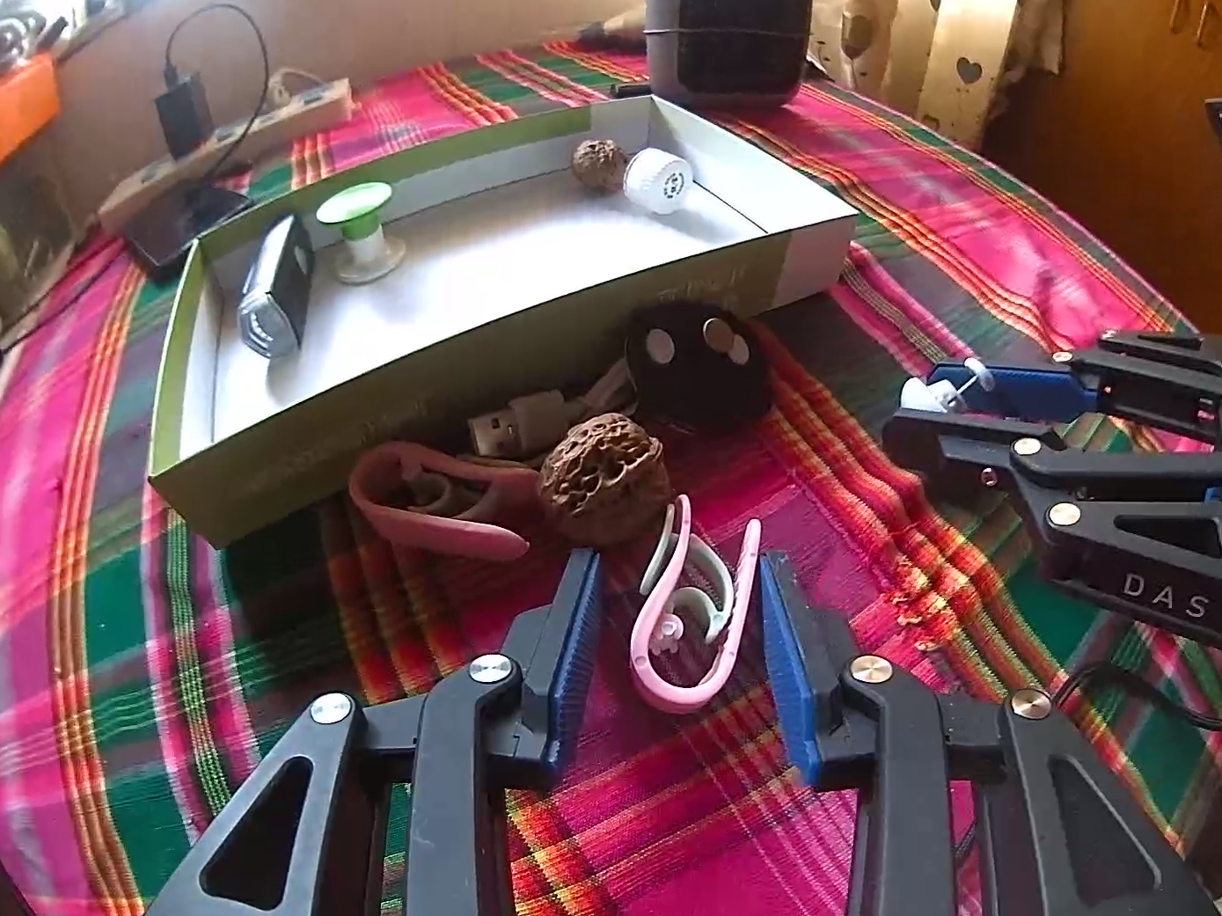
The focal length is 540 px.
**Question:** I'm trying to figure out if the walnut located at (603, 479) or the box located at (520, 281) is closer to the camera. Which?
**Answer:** The closer one is the walnut.

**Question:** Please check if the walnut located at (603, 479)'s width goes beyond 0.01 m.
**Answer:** Yes

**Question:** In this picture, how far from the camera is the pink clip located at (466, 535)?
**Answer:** 11.3 cm, roughly.

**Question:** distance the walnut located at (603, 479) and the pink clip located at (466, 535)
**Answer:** Straight line: 3.4 cm.

